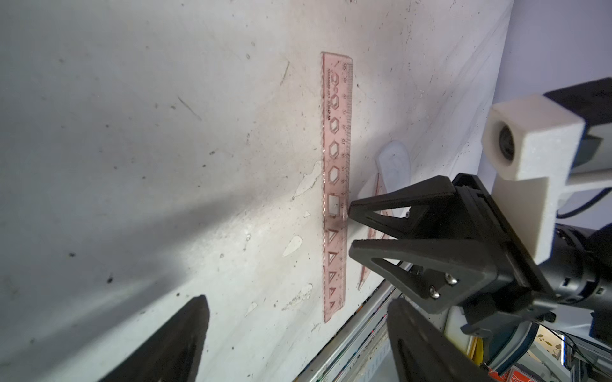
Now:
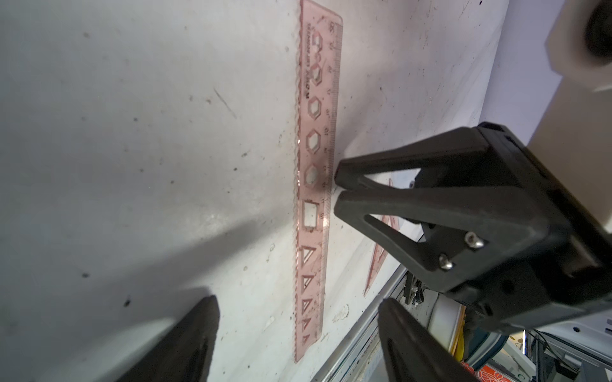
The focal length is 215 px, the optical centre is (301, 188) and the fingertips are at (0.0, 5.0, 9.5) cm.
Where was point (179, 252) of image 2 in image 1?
[155, 237]
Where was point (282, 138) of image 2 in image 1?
[250, 137]
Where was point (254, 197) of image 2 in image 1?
[225, 190]
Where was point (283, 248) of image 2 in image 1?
[260, 238]
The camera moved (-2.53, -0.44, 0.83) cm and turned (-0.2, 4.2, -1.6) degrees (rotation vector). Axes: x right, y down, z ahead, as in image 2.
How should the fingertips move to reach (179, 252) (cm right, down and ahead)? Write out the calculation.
Match in image 1: (155, 237)
Lens distortion: small
Corrected for the turn = (155, 237) rotated by (0.2, -4.2, 1.6) degrees = (129, 234)
Parallax in x = 129 - 179 = -50 px
Pixels from centre = 129 - 301 = -172 px
Depth = (focal length * move right - pixels from centre * move ahead) / parallax = (215 * (-2.53) - (-172) * 0.83) / (-50) = (-543.95 - (-142.76)) / (-50) = -401.19 / (-50) = 8.0 cm
Right of the camera = (x - centre x) * depth / focal length = (179 - 301) * 8.0 / 215 = -4.5 cm
Down from the camera = (y - centre y) * depth / focal length = (252 - 188) * 8.0 / 215 = 2.4 cm
From the fingertips = (right, down, depth) - fingertips = (-4.5, 2.4, 8.0) - (0.0, 5.0, 9.5) = (-4.5, -2.6, -1.5) cm
Is that point where the fingertips would close? no
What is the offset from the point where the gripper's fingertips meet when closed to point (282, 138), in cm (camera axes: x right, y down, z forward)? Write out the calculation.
Match in image 1: (250, 137)
Lens distortion: small
Corrected for the turn = (250, 137) rotated by (0.2, -4.2, 1.6) degrees = (234, 134)
Parallax in x = 234 - 282 = -48 px
Pixels from centre = 234 - 301 = -67 px
Depth = (focal length * move right - pixels from centre * move ahead) / parallax = (215 * (-2.53) - (-67) * 0.83) / (-48) = (-543.95 - (-55.61)) / (-48) = -488.34 / (-48) = 10.2 cm
Right of the camera ≈ -0.9 cm
Down from the camera ≈ -2.2 cm
From the fingertips = (right, down, depth) - fingertips = (-0.9, -2.2, 10.2) - (0.0, 5.0, 9.5) = (-0.9, -7.2, 0.7) cm
Is that point where the fingertips would close? no
